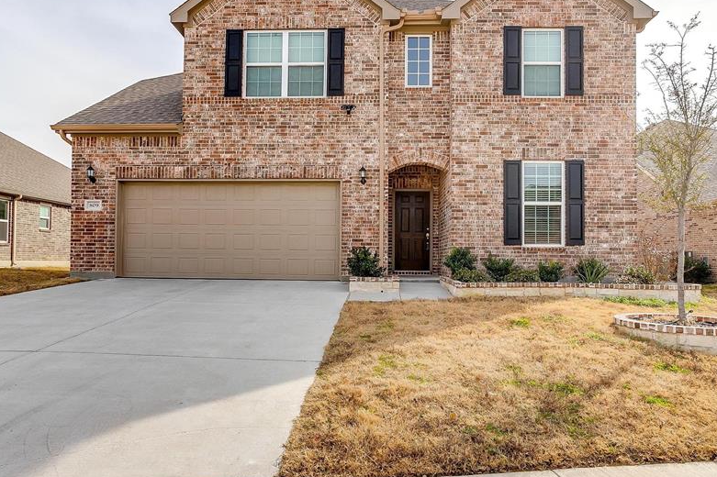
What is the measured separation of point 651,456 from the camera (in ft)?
10.4

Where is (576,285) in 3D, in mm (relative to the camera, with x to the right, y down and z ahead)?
(4234, 915, 9614)

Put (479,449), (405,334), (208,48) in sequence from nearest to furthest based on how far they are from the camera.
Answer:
1. (479,449)
2. (405,334)
3. (208,48)

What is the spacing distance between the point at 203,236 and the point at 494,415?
9190 mm

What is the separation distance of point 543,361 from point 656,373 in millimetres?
1020

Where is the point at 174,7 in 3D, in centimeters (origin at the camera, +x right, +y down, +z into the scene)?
(-418, -527, 1143)

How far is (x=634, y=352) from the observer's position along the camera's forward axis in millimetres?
5341

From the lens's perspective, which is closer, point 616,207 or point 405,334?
point 405,334

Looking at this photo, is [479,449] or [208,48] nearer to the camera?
[479,449]

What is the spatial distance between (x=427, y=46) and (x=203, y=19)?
5.21 metres

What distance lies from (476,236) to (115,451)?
8.89 meters

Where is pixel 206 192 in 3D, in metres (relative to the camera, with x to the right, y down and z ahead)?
(-3.49, -1.07, 11.58)

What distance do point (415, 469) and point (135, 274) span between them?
406 inches

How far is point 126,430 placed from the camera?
356 cm

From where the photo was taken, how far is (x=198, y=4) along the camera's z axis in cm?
1145

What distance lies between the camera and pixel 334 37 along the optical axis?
36.8 ft

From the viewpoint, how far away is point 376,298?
9067mm

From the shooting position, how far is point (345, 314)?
749 cm

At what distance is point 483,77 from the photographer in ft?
36.3

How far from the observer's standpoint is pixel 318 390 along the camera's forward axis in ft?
13.9

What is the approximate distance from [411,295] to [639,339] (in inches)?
167

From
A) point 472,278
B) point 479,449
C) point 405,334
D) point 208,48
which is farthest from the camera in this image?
point 208,48

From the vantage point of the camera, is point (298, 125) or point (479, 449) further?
point (298, 125)
